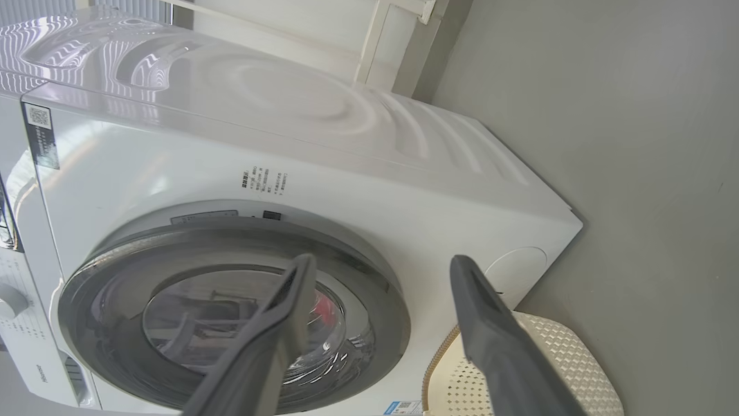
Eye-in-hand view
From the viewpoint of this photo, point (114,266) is 14 inches away.
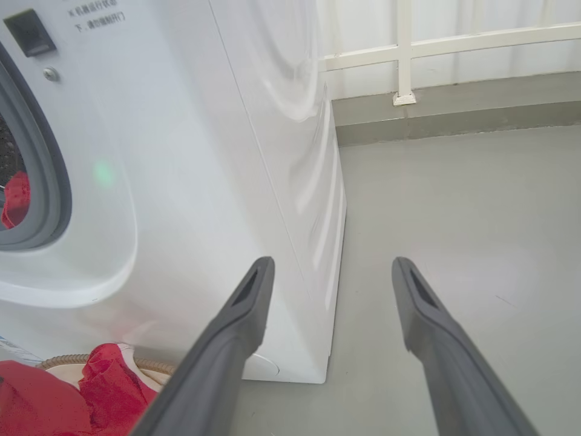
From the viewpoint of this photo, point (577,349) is 14 inches away.
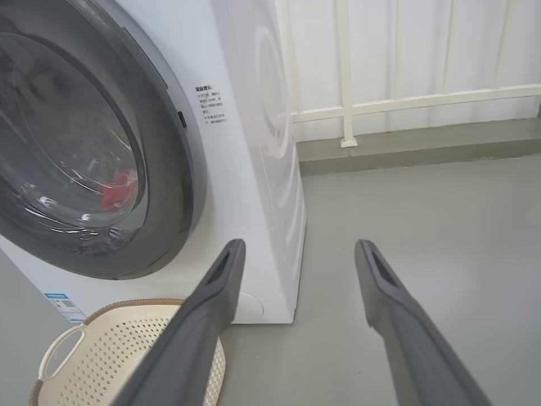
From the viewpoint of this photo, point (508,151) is 40 inches away.
